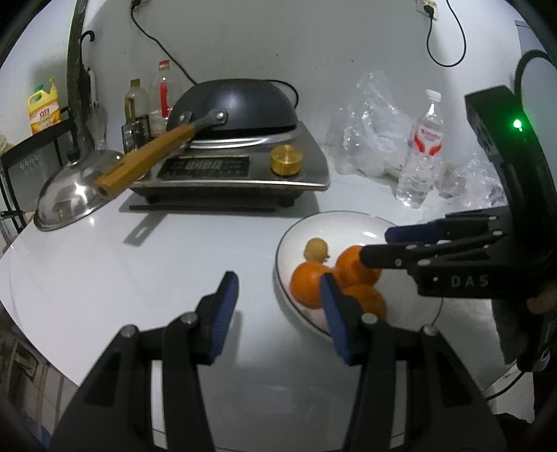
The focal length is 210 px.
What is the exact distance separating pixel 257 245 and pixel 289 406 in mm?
179

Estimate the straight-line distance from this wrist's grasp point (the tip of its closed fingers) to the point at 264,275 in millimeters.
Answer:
86

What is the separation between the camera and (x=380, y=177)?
1.478 ft

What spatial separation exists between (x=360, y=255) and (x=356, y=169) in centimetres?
34.6

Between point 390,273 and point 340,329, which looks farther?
point 390,273

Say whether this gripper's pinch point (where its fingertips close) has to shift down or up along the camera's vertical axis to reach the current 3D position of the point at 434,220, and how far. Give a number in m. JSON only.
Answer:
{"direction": "up", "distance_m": 0.038}

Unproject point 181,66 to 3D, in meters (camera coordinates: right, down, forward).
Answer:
(-0.306, -0.507, 0.490)

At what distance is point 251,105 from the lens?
34.1 cm

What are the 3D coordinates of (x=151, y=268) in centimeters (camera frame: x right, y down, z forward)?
(-14.0, 5.0, 20.7)

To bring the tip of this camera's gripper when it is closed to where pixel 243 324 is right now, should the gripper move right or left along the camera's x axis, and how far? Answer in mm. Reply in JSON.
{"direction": "left", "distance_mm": 28}

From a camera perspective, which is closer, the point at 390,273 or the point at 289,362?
the point at 289,362

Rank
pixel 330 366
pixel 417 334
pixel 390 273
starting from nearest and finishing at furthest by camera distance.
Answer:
pixel 417 334 < pixel 330 366 < pixel 390 273

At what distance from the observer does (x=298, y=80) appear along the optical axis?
52.8 cm

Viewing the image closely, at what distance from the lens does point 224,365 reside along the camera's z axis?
135 mm

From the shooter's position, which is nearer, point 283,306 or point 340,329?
point 340,329

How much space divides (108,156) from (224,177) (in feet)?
1.320

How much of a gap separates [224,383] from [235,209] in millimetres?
232

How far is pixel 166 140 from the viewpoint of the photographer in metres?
0.237

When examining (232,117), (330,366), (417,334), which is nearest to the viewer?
(417,334)

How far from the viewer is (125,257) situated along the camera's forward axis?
0.216m

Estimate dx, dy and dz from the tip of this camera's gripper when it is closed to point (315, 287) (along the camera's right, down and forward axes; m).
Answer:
(0.030, 0.013, 0.027)

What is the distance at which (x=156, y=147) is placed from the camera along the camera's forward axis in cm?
21.9

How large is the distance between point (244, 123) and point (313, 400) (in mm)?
383

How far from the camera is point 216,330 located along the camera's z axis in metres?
0.075

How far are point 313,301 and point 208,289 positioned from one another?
0.102 metres

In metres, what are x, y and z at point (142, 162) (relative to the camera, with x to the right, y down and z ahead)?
(-0.147, -0.068, 0.193)

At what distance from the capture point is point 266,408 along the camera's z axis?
108 mm
